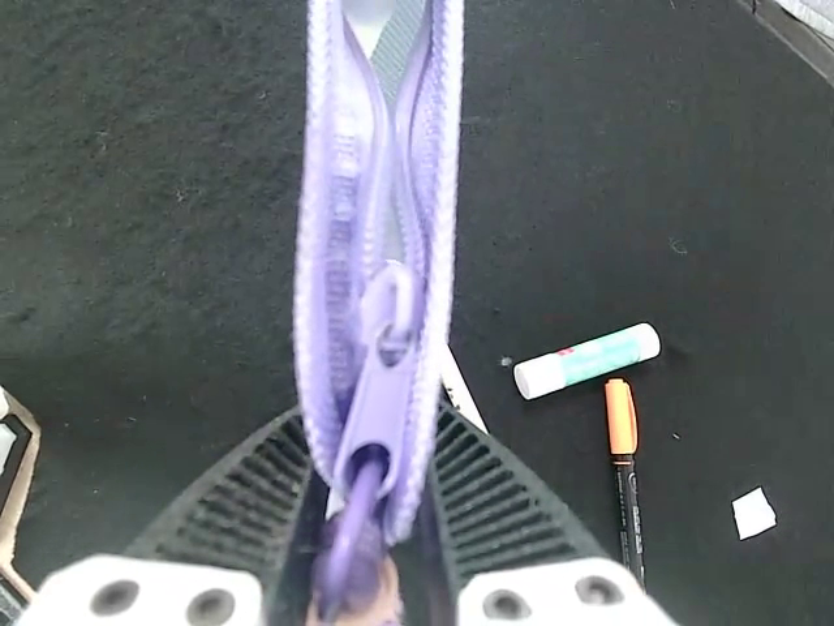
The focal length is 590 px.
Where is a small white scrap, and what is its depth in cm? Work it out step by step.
Location: (755, 513)
Edge pixels: (742, 495), (760, 532)
Size in pixels = √((760 - 742)² + (532 - 495)²) = 41 px
Actual size ≈ 2.2 cm
Depth = focal length × actual size / size in pixels = 590 × 2.2 / 41 = 31.7 cm
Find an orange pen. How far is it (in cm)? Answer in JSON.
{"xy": [624, 450], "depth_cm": 32.0}
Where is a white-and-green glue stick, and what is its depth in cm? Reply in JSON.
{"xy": [587, 361], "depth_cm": 32.2}
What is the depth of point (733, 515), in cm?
32.7
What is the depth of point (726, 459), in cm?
33.3
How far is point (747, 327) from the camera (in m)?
0.35
